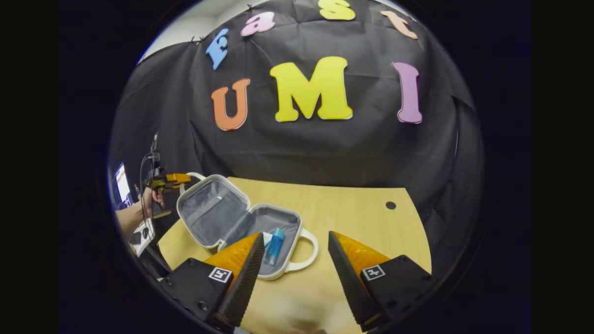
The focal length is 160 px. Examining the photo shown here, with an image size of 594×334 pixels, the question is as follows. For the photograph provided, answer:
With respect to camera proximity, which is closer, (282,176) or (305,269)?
(305,269)

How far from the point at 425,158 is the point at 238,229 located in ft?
2.869

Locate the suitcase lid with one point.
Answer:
(211, 210)

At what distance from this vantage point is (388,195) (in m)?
0.639

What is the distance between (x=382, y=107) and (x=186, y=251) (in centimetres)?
100.7

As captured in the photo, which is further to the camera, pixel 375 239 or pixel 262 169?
pixel 262 169

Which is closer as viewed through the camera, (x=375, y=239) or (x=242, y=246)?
(x=242, y=246)

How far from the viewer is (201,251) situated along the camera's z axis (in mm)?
398

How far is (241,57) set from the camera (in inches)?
25.00

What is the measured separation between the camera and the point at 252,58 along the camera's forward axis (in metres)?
0.622

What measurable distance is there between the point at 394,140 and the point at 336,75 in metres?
0.407

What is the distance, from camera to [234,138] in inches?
32.90

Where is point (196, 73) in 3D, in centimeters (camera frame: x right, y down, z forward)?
(-70.9, -74.8, 72.0)

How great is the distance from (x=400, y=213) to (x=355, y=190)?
0.264 metres

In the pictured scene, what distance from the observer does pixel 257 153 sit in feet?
2.712

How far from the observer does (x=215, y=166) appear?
0.982m

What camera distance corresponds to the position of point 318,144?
2.302 feet

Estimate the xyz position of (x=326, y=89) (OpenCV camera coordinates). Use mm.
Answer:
(128, -377, 583)
